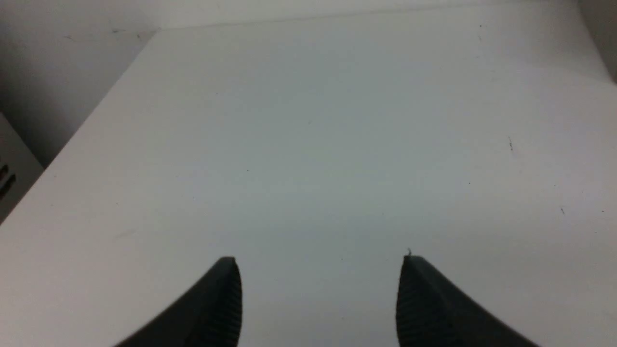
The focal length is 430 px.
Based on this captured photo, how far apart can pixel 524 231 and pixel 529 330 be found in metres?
0.069

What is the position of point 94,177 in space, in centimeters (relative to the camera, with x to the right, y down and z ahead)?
(-18.6, -0.1, 37.6)

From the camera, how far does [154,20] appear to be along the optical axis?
602 millimetres

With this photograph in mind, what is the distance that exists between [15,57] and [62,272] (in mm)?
533

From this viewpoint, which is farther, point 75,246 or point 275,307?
point 75,246

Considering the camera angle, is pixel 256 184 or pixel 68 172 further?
pixel 68 172

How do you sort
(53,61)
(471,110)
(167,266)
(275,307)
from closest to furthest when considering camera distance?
(275,307) < (167,266) < (471,110) < (53,61)

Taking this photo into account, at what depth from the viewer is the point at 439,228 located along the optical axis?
0.292 meters

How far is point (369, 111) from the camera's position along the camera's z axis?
1.300 ft

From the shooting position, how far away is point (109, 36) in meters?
0.631

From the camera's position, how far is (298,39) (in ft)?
1.695

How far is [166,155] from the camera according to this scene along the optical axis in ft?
1.265

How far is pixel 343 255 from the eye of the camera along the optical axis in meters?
0.286

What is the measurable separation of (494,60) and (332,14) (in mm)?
217

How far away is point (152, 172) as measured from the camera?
0.371m

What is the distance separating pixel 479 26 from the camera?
0.482 meters

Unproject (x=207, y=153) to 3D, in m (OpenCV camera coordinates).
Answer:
(-0.090, -0.022, 0.381)

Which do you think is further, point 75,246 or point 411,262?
point 75,246

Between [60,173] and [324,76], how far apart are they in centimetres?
26.3

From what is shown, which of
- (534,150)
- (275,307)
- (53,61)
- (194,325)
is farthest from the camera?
(53,61)

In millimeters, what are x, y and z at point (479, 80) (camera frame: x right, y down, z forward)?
(158, -92, 408)

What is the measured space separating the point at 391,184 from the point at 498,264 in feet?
0.306

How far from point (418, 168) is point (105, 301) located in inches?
9.37
